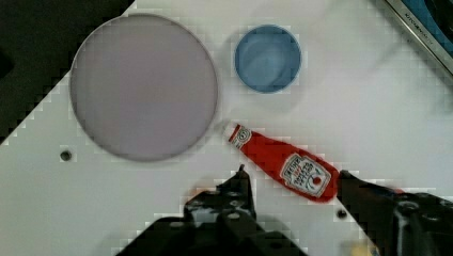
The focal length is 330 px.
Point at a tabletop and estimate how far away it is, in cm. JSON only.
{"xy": [374, 107], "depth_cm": 57.3}
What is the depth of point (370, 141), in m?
0.570
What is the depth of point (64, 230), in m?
0.554
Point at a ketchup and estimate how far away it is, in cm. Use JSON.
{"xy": [283, 161], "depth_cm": 52.9}
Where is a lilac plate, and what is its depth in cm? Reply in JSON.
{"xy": [142, 84], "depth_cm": 54.9}
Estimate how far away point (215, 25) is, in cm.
57.4
